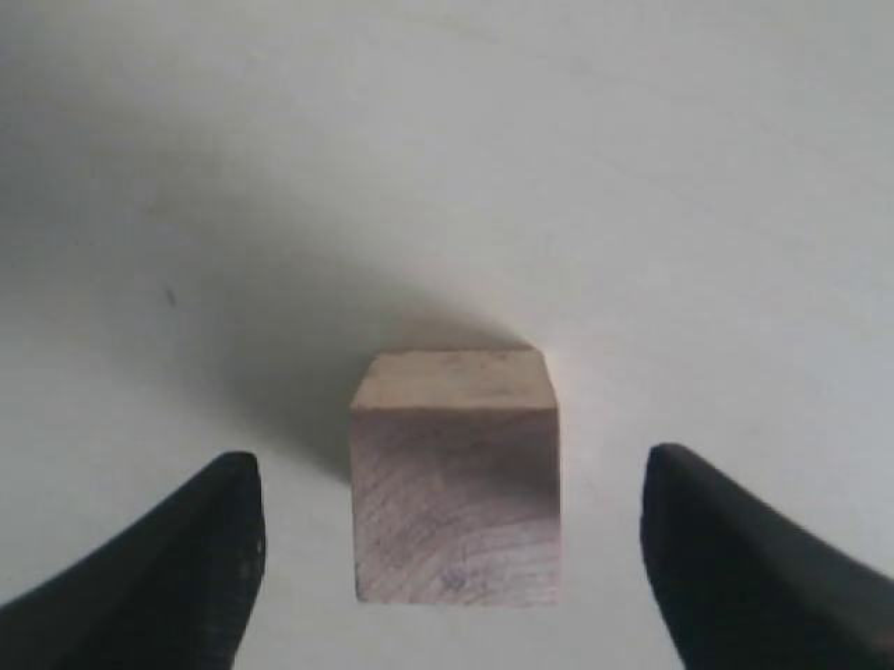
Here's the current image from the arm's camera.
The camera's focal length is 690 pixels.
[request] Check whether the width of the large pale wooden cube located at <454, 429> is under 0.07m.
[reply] yes
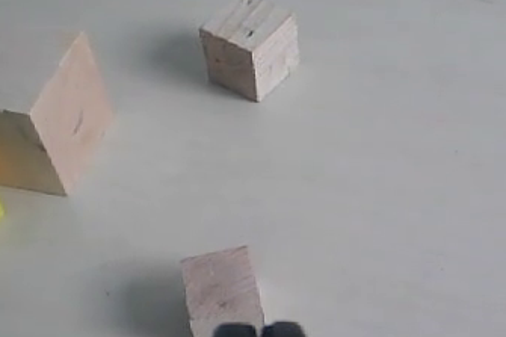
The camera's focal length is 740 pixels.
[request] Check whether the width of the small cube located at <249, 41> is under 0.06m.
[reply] no
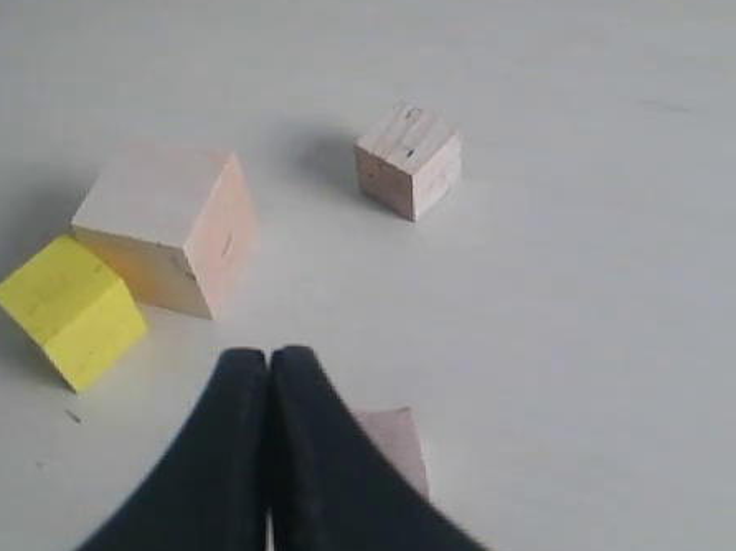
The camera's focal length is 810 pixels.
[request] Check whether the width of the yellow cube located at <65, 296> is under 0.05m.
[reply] no
